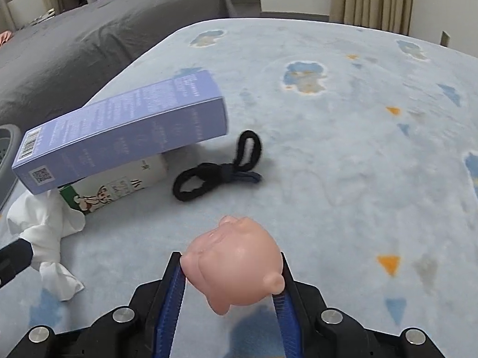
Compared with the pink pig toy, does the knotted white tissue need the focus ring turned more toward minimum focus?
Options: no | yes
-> no
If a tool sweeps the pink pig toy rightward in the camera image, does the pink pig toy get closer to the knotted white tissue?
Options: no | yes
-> no
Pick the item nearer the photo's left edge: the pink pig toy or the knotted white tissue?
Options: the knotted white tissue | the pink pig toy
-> the knotted white tissue
